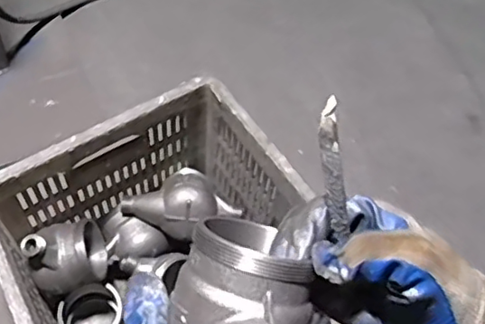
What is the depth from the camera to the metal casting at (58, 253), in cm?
72.1
